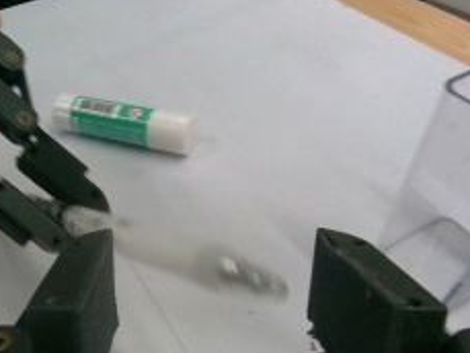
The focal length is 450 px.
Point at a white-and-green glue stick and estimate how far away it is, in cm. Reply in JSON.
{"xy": [124, 122], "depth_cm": 28.3}
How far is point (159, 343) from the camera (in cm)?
21.0
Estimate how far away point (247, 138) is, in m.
0.30
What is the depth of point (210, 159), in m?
0.29
